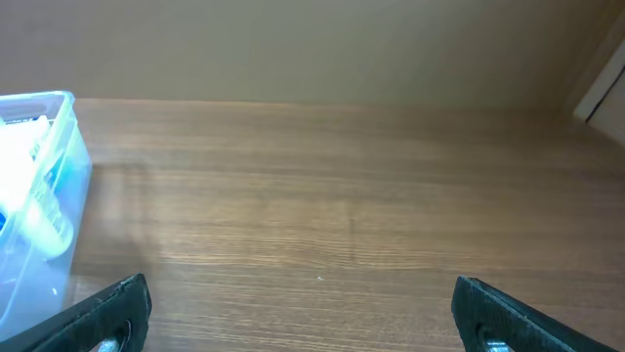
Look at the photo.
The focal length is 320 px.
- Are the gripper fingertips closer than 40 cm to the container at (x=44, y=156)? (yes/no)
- yes
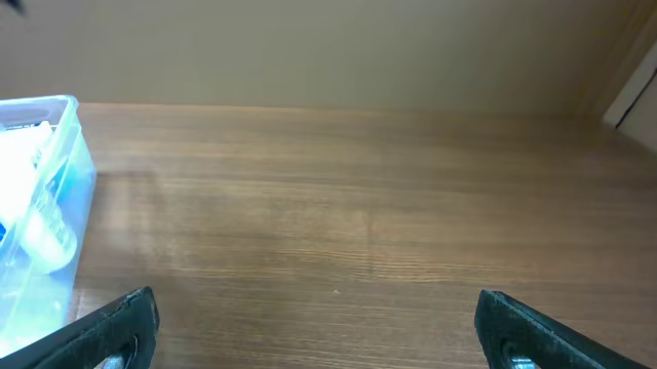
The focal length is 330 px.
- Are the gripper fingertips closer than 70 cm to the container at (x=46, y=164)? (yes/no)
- yes
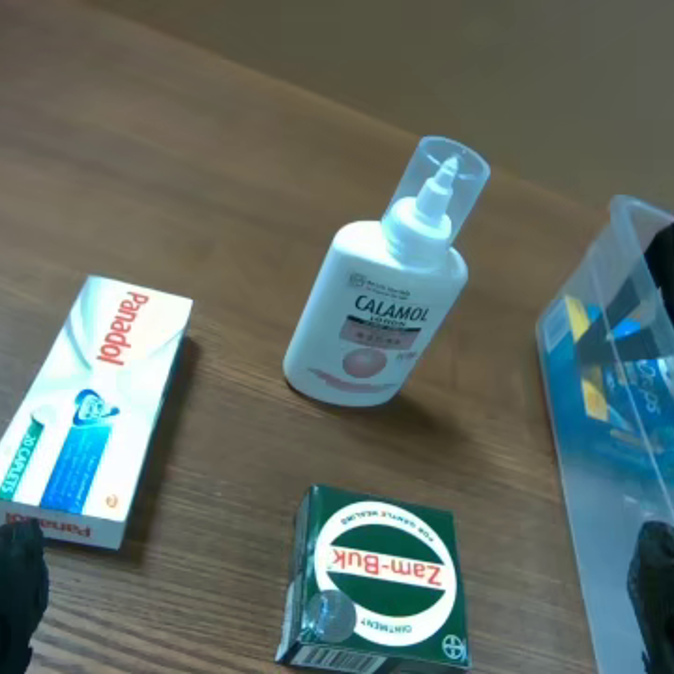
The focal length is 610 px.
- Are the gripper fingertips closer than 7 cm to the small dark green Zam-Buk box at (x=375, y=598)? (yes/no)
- no
